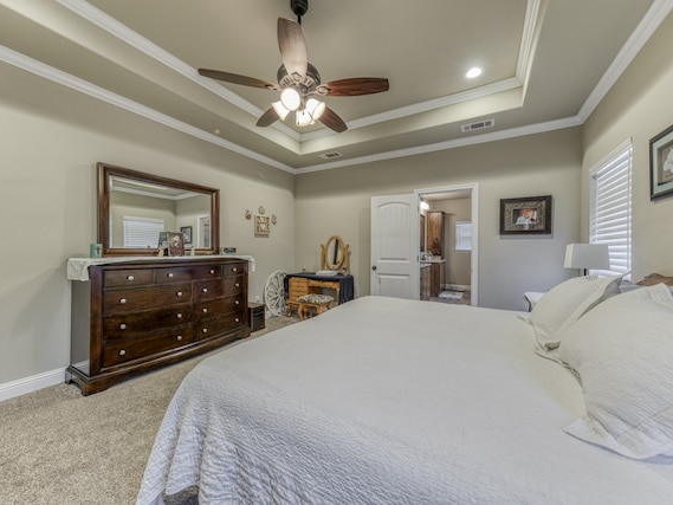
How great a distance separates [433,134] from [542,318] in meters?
2.92

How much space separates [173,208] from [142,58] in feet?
4.91

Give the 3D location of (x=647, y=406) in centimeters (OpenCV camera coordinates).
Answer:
(78, 39, 73)

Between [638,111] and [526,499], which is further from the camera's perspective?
[638,111]

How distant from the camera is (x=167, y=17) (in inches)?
89.2

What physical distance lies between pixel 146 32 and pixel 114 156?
1185mm

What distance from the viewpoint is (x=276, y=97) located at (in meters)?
3.43

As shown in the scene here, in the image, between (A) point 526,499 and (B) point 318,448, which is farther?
(B) point 318,448

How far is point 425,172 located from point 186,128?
328 cm

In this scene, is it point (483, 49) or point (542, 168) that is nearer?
point (483, 49)

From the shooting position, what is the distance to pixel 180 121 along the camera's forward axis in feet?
11.2

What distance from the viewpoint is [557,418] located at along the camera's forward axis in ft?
2.81

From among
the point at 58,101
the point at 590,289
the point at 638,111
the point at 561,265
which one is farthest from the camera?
the point at 561,265

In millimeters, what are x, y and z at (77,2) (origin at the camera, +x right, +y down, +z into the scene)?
(-1922, -1849, 2101)

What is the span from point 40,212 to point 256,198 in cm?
252

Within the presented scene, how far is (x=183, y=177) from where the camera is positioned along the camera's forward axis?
3.52 m

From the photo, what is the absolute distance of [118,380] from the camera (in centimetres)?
246

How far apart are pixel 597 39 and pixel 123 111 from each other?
419 cm

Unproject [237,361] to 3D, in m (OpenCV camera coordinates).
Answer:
(-0.45, 0.49, 1.29)

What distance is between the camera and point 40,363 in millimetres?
2418

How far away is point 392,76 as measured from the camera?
3.06m

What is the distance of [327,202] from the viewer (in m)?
5.10

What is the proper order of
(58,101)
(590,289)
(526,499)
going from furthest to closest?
(58,101) > (590,289) > (526,499)
